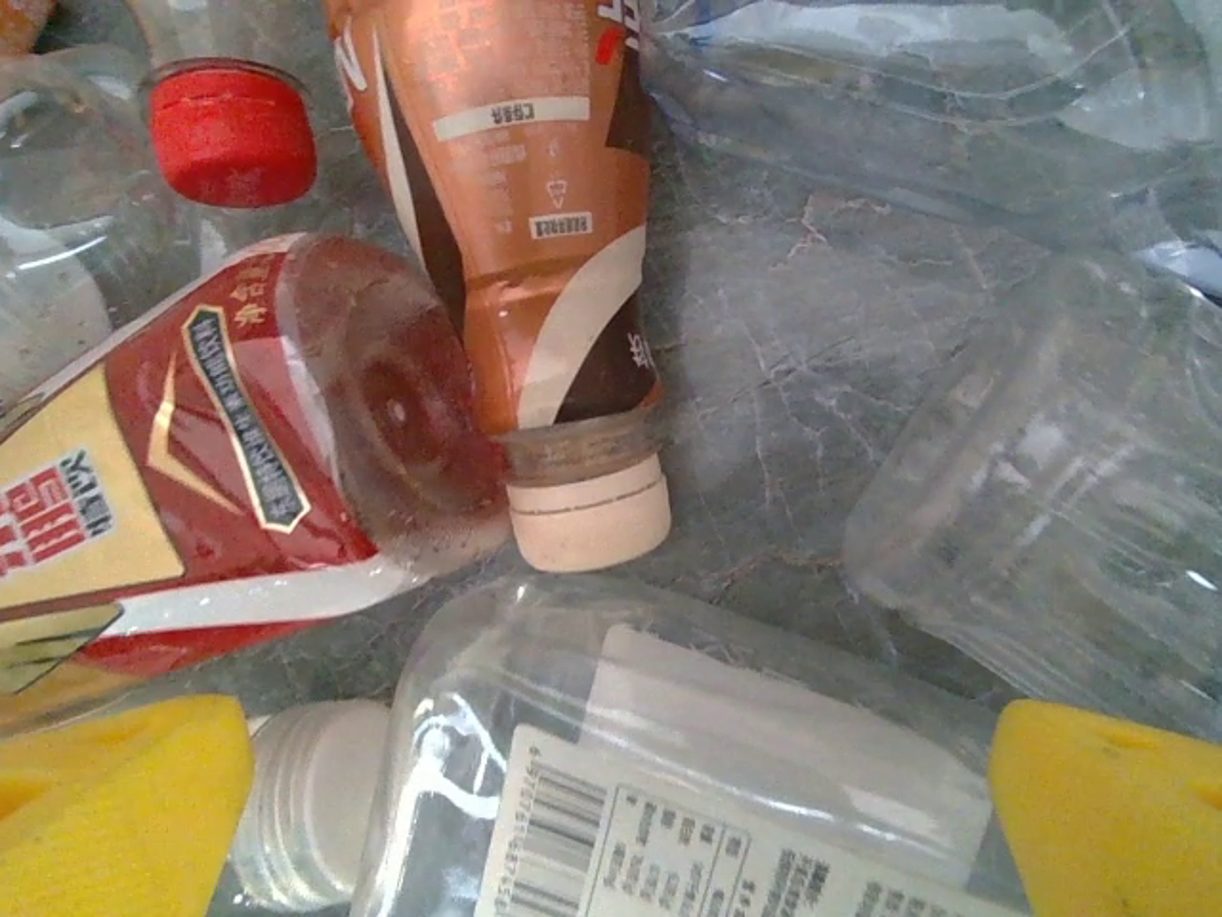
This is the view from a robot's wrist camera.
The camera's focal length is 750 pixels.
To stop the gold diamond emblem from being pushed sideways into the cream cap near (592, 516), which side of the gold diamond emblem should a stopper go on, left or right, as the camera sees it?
right
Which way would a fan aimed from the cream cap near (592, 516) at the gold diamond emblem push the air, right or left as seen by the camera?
left
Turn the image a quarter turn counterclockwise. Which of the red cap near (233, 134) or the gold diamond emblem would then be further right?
the gold diamond emblem
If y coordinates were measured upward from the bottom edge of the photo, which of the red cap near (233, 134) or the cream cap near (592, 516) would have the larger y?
the red cap
